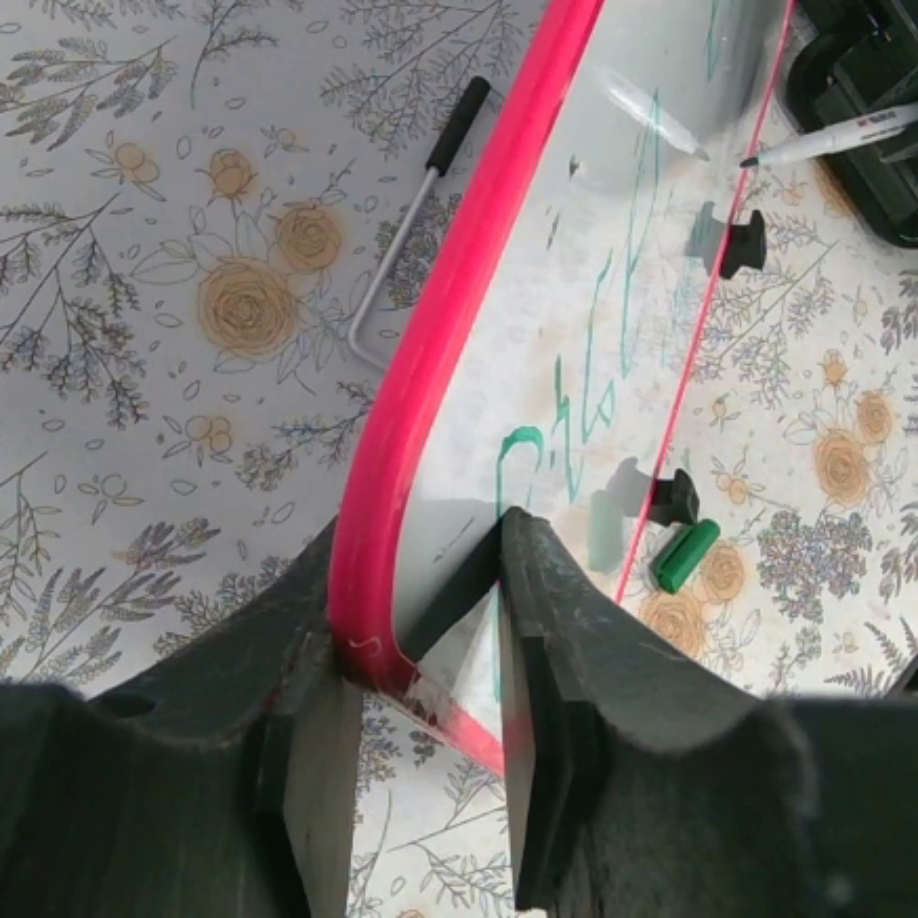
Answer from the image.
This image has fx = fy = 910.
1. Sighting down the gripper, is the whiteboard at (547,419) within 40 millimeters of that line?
Yes.
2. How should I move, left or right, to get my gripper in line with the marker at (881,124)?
right
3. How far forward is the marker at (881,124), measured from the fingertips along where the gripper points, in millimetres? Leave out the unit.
220
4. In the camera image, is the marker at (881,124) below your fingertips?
No.
